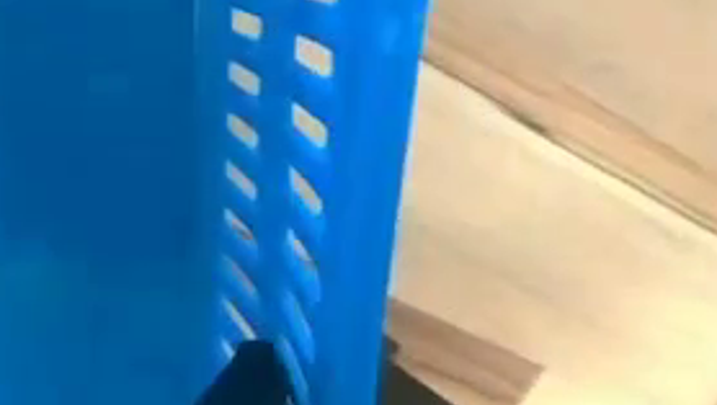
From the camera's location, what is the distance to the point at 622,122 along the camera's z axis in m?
0.16

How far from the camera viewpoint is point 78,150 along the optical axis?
127mm

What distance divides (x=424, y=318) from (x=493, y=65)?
4.7 cm

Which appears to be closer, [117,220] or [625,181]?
[117,220]

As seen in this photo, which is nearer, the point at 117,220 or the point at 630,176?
the point at 117,220

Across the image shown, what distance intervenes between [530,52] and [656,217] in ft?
0.14

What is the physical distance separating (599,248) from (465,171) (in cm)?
3.3

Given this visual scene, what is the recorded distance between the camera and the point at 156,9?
123 millimetres

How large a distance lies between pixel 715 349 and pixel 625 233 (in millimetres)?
37

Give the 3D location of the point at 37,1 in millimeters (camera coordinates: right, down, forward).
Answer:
(-47, -30, 118)

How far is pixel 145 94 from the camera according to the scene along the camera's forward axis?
0.416ft

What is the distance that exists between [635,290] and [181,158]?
0.09m

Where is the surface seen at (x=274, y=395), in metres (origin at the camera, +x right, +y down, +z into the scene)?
(-0.009, 0.020, 0.086)

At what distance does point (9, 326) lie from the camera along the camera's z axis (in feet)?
0.44

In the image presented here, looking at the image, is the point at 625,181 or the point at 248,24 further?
the point at 625,181

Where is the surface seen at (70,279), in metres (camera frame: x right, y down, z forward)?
(-0.048, 0.013, 0.134)

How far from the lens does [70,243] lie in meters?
0.13

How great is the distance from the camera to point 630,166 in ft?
0.53

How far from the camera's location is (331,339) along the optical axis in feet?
0.25

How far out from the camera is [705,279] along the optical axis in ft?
0.57

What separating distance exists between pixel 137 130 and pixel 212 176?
0.01 m
